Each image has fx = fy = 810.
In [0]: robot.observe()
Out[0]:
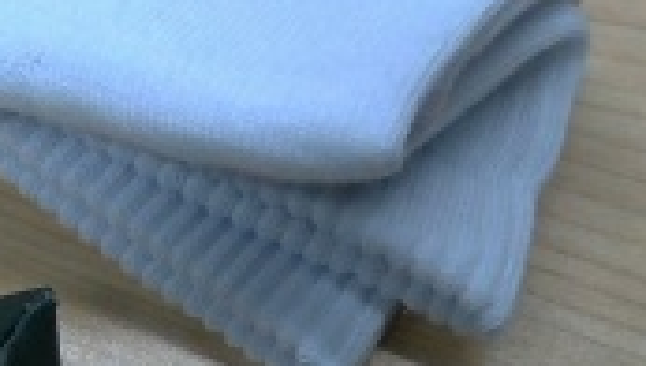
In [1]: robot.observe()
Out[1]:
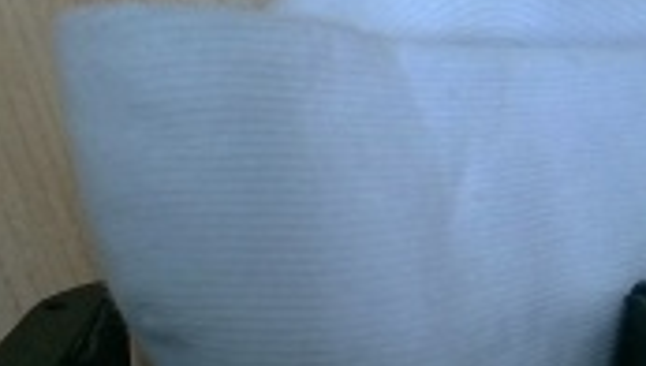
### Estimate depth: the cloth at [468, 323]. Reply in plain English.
Depth: 3.2 inches.

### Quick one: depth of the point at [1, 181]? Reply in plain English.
Roughly 4.2 inches.

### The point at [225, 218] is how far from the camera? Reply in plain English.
Estimated at 2.9 inches.

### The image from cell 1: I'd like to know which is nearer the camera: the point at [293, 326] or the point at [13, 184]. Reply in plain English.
That's the point at [293, 326].

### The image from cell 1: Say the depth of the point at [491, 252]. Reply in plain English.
I'd estimate 3.3 inches.

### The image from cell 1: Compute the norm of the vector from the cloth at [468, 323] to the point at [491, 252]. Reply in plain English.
Roughly 0.3 inches.

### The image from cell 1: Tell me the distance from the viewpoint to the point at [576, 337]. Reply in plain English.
Approximately 3.5 inches.

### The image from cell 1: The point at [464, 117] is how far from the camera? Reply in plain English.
The depth is 3.3 inches.

